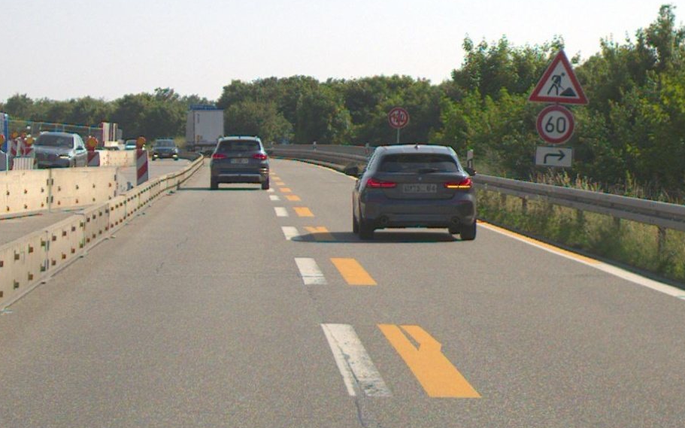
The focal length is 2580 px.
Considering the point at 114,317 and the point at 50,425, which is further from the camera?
the point at 114,317

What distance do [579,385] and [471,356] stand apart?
80.0 inches

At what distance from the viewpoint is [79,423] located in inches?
525

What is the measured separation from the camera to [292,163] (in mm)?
76025

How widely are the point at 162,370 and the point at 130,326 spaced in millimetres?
3814

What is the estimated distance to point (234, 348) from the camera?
1800 cm

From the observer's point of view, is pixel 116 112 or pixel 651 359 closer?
pixel 651 359

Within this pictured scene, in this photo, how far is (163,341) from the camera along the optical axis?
1861 centimetres

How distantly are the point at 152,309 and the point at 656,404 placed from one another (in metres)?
8.00

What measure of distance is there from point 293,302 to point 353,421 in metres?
9.76

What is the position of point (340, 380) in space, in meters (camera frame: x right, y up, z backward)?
(-0.02, -1.02, -15.88)

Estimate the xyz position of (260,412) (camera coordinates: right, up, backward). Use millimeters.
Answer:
(-442, -1062, -13891)

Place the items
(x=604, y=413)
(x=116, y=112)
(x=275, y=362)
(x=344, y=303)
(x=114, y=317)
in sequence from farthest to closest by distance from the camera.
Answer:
(x=116, y=112), (x=344, y=303), (x=114, y=317), (x=275, y=362), (x=604, y=413)

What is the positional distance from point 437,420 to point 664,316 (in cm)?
852

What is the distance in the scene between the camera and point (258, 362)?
55.9ft

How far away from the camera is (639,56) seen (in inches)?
2721

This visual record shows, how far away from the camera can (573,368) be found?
17.0m

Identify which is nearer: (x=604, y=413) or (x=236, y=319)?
(x=604, y=413)

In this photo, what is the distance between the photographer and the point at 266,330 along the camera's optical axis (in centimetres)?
1963

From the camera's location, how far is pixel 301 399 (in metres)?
14.7

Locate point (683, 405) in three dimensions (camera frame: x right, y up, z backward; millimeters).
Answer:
(1932, -1075, -14681)

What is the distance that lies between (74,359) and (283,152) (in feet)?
195

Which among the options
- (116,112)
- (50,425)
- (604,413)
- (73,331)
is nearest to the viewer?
(50,425)
